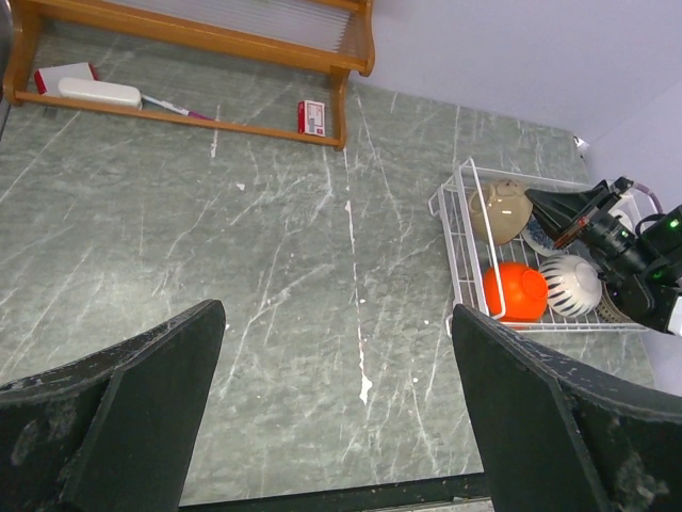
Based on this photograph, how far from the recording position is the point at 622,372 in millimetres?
769

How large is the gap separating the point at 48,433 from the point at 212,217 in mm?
581

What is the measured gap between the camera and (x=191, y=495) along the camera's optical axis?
18.98 inches

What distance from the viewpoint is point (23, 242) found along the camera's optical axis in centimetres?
52.4

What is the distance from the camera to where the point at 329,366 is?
592mm

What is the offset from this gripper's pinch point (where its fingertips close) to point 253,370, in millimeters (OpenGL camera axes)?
(-117, -130, -407)

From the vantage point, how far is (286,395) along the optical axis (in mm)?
558

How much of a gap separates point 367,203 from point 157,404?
0.64 metres

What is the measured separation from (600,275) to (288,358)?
1.767 ft

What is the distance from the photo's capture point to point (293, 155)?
709mm

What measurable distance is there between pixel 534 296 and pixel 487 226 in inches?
5.48

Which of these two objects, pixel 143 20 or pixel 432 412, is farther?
pixel 432 412

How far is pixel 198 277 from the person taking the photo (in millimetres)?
579

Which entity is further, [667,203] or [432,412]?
[667,203]

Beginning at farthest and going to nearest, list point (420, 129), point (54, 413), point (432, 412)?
point (420, 129) > point (432, 412) > point (54, 413)

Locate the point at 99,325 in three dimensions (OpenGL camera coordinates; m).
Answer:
(-0.300, -0.084, -0.516)

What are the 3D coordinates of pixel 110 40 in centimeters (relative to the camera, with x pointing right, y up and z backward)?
(-37.5, 35.7, -67.4)

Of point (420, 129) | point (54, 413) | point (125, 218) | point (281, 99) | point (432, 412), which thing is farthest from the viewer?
point (420, 129)

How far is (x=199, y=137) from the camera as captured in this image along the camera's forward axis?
0.66 m

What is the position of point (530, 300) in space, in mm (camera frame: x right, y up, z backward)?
(294, -64, -643)

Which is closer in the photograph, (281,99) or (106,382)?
(106,382)

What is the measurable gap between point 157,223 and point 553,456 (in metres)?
0.60

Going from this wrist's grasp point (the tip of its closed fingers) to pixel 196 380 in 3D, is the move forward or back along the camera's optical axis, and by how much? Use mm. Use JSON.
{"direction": "back", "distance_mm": 25}

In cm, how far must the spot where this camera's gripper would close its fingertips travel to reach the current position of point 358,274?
51.5

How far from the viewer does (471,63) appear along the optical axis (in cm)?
79.3

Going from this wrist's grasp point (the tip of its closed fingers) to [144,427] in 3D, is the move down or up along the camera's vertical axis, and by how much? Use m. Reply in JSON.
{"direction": "down", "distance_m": 0.019}

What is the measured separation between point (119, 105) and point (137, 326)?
12.94 inches
